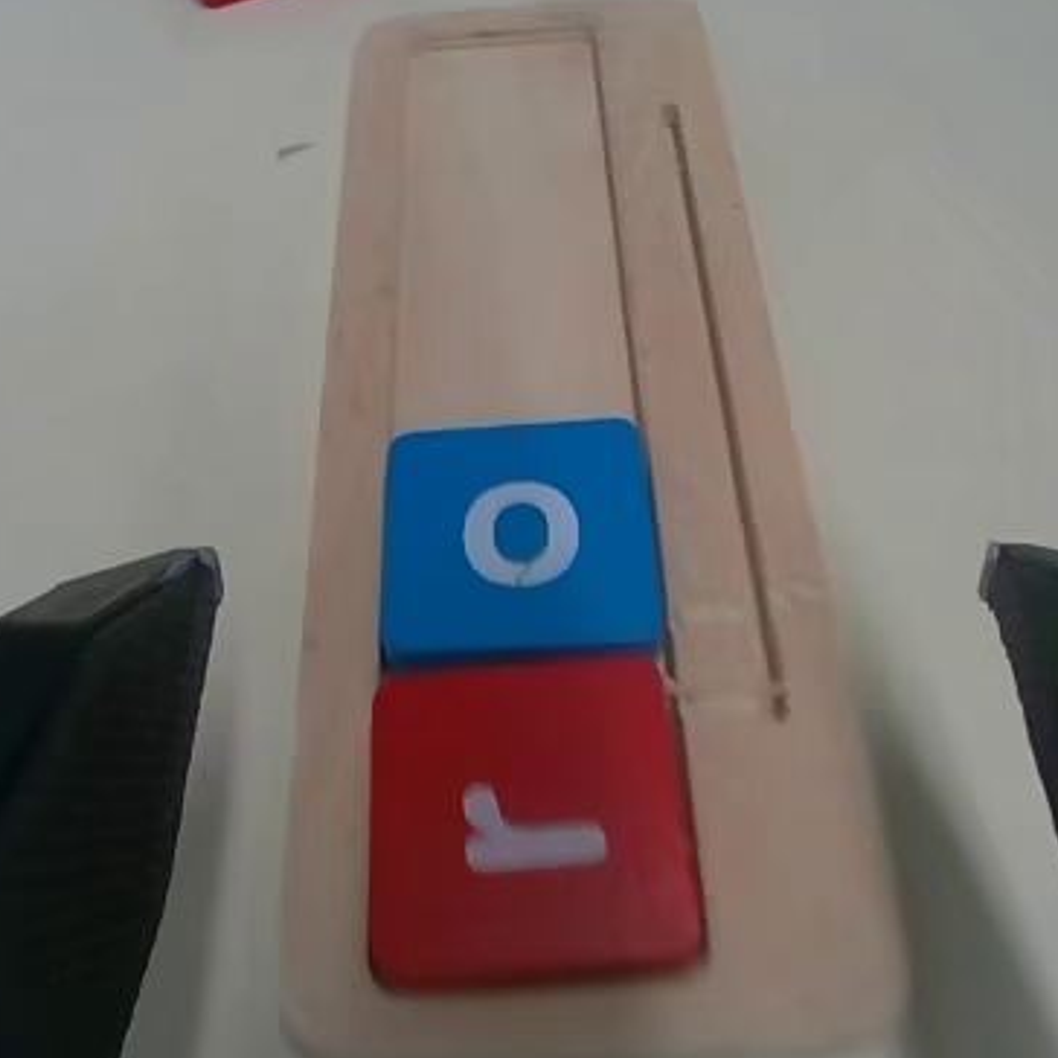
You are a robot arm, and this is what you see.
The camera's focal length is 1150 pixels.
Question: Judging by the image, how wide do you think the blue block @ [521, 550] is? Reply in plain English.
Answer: For the blue block @ [521, 550], the width is 3.1 centimeters.

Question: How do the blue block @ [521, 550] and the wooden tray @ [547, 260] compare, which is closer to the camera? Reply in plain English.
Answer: In the depth comparison of the blue block @ [521, 550] and the wooden tray @ [547, 260], the closer one is the blue block.

